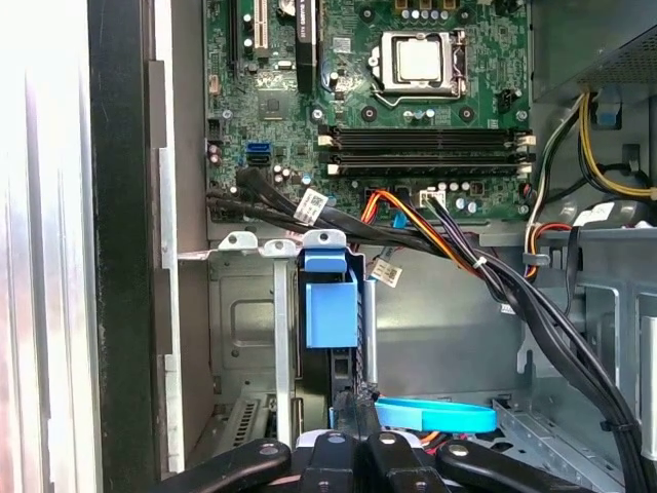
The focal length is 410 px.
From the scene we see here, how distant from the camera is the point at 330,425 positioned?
0.171 meters

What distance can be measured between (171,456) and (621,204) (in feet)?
1.159

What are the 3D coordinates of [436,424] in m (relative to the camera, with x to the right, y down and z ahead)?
(0.044, 0.071, 0.165)

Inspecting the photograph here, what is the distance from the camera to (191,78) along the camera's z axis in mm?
260

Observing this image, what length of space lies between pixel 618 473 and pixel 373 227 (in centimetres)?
19.7

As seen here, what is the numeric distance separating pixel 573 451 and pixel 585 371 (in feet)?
0.275

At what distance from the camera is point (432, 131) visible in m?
0.301

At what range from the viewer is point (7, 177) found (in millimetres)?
305

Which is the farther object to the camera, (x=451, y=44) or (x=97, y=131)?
(x=451, y=44)

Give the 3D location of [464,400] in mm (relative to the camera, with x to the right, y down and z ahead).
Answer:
(110, 121, 328)

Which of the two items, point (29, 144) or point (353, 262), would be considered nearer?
point (353, 262)

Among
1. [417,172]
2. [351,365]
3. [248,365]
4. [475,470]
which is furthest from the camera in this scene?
[248,365]

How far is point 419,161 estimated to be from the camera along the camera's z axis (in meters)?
0.296

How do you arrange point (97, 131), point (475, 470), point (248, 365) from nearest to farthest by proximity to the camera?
point (475, 470), point (97, 131), point (248, 365)

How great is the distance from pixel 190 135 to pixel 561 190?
283mm

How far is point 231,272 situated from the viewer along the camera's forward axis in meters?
0.314

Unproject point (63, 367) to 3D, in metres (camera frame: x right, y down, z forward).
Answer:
(-0.205, 0.090, 0.310)

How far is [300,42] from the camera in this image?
23.3 centimetres

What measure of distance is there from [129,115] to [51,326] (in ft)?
0.805

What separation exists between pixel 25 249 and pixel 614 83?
17.85 inches

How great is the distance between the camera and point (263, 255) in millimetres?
161

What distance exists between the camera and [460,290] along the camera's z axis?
1.083 feet

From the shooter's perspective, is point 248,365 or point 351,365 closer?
point 351,365
